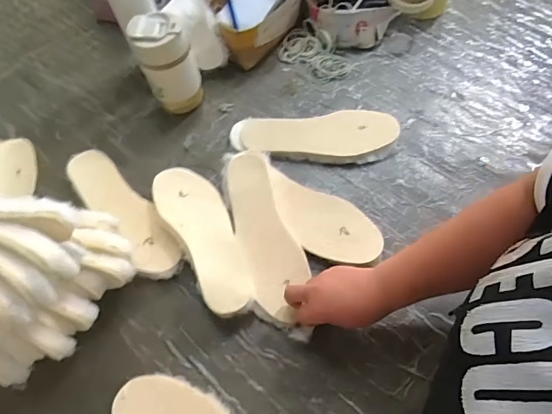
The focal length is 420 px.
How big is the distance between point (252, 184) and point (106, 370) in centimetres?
31.5

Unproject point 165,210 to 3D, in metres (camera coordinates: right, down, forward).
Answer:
(-0.157, 0.004, 0.613)

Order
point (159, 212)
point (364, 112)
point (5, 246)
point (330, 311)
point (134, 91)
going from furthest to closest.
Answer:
point (134, 91), point (364, 112), point (159, 212), point (330, 311), point (5, 246)

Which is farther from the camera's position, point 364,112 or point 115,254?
point 364,112

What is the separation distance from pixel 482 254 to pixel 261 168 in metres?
0.336

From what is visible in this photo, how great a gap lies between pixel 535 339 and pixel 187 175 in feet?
1.729

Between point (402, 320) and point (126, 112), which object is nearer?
point (402, 320)

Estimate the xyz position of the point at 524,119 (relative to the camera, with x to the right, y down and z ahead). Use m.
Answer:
(0.406, -0.142, 0.666)

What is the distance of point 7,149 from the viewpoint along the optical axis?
23.10 inches

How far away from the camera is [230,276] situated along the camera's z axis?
1.843ft

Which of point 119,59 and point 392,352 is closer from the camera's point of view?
point 392,352

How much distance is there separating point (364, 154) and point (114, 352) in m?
0.455

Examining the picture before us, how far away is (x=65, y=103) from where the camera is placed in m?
0.763

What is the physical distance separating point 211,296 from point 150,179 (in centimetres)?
23.0

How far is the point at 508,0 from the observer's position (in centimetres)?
79.9

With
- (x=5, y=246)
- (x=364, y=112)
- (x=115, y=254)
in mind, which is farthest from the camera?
(x=364, y=112)

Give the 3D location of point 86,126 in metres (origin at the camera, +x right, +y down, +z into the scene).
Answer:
(-0.323, -0.137, 0.737)

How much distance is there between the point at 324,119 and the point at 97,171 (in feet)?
1.234

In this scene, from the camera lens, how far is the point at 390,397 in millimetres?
506

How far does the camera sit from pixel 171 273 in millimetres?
588

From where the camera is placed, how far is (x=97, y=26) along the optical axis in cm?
84.8

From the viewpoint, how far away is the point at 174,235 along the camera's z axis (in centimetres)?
59.3

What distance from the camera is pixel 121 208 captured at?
0.700 metres
